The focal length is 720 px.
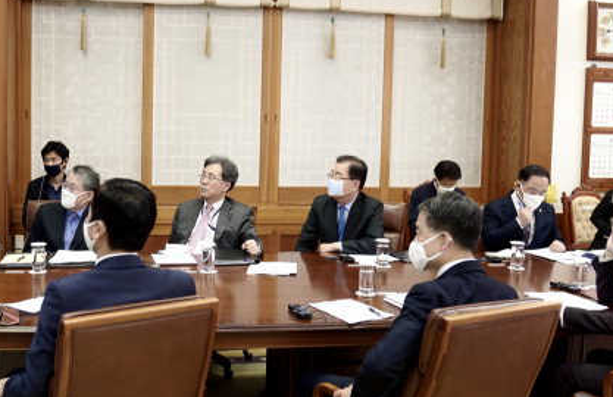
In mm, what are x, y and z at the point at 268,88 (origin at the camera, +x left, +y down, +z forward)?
(317, -899, 5949)

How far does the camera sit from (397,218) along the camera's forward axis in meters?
4.67

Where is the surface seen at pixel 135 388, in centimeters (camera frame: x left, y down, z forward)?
(47, 53, 197)

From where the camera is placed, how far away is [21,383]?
1.99 m

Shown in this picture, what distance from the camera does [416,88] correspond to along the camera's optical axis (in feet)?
20.8

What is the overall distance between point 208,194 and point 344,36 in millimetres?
2538

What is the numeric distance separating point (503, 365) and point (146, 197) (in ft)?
3.87

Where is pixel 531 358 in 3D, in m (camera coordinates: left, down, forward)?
(-0.68, 0.49, 2.26)

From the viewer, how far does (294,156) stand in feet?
19.9

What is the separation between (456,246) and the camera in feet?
7.87

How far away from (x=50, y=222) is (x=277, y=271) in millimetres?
1371

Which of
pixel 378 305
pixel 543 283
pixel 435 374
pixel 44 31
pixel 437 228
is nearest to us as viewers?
pixel 435 374

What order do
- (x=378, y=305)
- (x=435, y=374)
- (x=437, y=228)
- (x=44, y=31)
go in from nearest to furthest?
(x=435, y=374) → (x=437, y=228) → (x=378, y=305) → (x=44, y=31)

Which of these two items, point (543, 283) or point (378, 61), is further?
point (378, 61)

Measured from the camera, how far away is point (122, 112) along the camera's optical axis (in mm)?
5747

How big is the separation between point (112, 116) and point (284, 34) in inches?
61.3

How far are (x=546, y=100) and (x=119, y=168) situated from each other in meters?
3.54

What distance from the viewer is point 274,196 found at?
6.02 meters

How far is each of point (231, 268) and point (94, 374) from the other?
1712 mm

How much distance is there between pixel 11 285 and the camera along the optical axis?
2998mm

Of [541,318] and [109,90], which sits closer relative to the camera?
[541,318]

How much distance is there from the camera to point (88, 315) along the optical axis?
1831 millimetres

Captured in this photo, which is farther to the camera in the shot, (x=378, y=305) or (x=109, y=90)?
(x=109, y=90)
